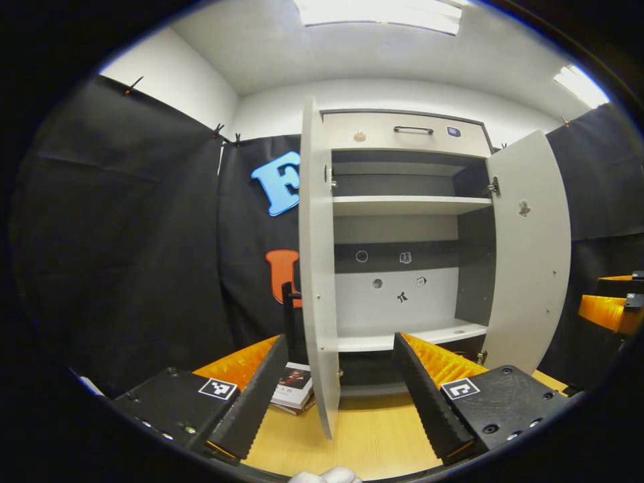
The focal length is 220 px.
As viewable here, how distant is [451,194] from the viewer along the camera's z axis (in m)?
0.651

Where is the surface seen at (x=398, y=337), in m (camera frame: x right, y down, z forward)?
(0.055, 0.081, 0.136)

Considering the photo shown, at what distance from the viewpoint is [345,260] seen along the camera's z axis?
695mm

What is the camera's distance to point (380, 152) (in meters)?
0.466

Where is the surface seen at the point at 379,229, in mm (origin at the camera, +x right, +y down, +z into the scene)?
(190, -47, 694)

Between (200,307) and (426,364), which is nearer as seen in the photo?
(426,364)

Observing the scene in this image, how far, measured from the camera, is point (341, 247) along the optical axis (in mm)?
698

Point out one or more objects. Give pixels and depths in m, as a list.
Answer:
- dark handle (414, 129): 0.428 m
- grey shoe cabinet (402, 228): 0.688 m
- book (291, 388): 0.510 m

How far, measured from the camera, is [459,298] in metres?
0.620

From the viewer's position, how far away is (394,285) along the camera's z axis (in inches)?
26.74

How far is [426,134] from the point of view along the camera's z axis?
42.3 centimetres

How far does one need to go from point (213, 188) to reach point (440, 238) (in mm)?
1038

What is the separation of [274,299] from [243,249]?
0.302 m

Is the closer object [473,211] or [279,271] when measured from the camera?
[473,211]

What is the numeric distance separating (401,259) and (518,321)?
44.5 centimetres

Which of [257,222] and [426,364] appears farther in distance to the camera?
[257,222]

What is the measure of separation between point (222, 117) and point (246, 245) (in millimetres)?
1240
